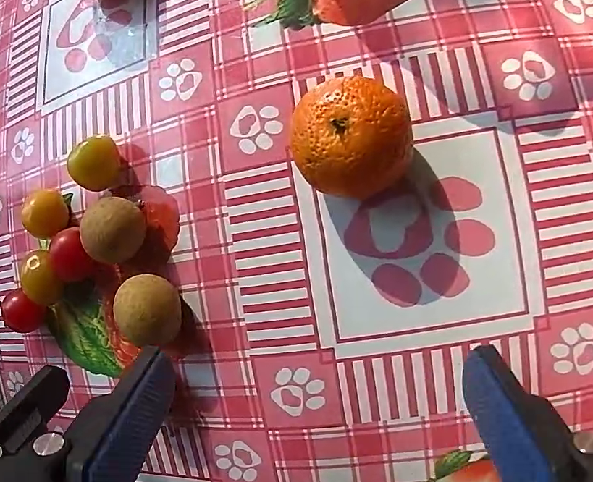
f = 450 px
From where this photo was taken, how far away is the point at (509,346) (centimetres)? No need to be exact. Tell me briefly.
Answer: In camera coordinates, the point at (509,346) has a depth of 13 centimetres.
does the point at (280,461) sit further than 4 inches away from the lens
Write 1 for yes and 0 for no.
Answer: 1
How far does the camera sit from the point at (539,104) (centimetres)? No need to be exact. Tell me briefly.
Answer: The point at (539,104) sits 13 centimetres from the camera.
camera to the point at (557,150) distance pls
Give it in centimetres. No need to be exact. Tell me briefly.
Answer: The point at (557,150) appears at a camera distance of 12 centimetres.
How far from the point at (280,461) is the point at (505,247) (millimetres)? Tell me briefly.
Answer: As the crow flies, the point at (505,247) to the point at (280,461) is 109 millimetres.
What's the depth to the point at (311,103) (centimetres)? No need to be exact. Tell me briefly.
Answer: The depth of the point at (311,103) is 12 centimetres.
